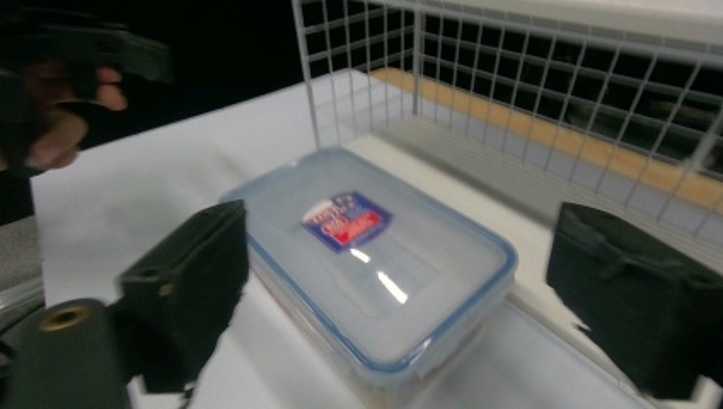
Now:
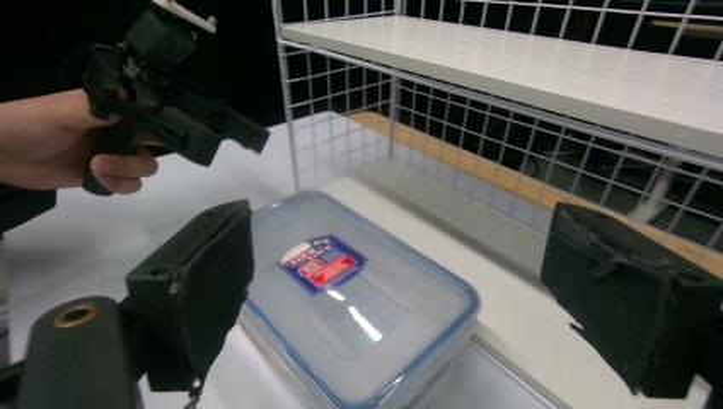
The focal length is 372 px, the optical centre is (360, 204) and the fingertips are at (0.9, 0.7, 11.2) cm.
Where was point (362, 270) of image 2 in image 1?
[388, 227]
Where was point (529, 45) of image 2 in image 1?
out of view
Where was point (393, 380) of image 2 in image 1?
[423, 341]
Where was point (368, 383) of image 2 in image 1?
[398, 342]
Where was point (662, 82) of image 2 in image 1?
out of view
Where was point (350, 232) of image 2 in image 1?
[374, 188]
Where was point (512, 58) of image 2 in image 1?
out of view
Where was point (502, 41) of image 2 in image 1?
out of view
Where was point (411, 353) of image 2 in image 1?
[443, 313]
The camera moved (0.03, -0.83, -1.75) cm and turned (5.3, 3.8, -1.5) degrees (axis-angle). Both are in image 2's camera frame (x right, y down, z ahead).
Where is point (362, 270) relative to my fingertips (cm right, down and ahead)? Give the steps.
Match in image 1: (388, 227)
Lens distortion: small
Corrected for the turn = (388, 227) rotated by (-5.3, -3.8, 1.5) degrees = (362, 262)
Parallax in y = 262 - 270 = -8 px, too small to triangulate
Depth by eye ≈ 26.1 cm
Right of the camera = (x - centre x) * depth / focal length = (362 - 360) * 26.1 / 372 = 0.1 cm
Down from the camera = (y - centre y) * depth / focal length = (270 - 204) * 26.1 / 372 = 4.6 cm
Offset = (right, down, depth) - fingertips = (0.1, 4.6, 26.1) - (0.9, 0.7, 11.2) = (-0.8, 3.9, 14.9) cm
Between the fingers? no
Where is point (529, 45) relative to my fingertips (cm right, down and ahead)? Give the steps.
Match in image 1: out of view, so can't triangulate
Depth by eye ≈ 28.5 cm
Right of the camera = (x - centre x) * depth / focal length = (529 - 360) * 28.5 / 372 = 12.9 cm
Down from the camera = (y - centre y) * depth / focal length = (45 - 204) * 28.5 / 372 = -12.2 cm
Offset = (right, down, depth) - fingertips = (12.9, -12.2, 28.5) - (0.9, 0.7, 11.2) = (12.0, -12.9, 17.3) cm
Between the fingers? no
